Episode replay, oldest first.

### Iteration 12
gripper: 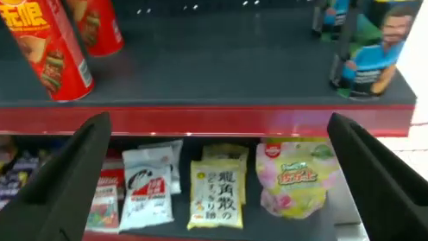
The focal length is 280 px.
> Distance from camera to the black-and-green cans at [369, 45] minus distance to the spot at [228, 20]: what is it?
-25.1 centimeters
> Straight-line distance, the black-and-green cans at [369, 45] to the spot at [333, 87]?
6.8 centimeters
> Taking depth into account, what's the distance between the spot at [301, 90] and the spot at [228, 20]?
25.7 centimeters

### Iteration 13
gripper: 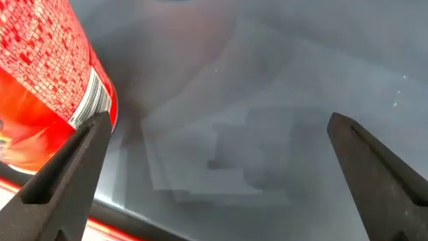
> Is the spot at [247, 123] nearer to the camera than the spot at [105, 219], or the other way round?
the spot at [105, 219]
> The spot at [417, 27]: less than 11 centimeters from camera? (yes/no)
no

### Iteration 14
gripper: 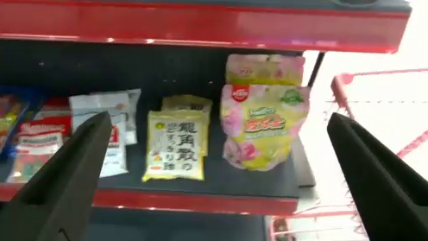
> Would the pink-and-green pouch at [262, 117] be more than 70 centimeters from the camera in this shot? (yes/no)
no
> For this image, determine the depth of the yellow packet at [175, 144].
64.2 centimeters
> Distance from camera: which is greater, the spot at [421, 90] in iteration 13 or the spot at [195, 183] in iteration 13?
the spot at [421, 90] in iteration 13
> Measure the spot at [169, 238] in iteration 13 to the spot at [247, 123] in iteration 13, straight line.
7.2 centimeters
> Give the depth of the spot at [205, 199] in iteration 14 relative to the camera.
60.3 centimeters
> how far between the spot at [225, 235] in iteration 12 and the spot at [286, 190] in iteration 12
17.7 centimeters
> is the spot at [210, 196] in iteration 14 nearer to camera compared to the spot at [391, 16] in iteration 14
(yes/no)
no
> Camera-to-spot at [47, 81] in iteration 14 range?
74.0 centimeters
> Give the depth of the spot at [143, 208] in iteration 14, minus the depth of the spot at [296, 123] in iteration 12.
25.2 centimeters
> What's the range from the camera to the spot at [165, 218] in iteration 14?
95.6 centimeters
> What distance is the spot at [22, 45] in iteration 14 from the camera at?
67.3 centimeters
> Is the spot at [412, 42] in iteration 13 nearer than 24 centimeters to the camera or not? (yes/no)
yes
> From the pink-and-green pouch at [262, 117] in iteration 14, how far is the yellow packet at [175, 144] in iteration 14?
20.9 centimeters
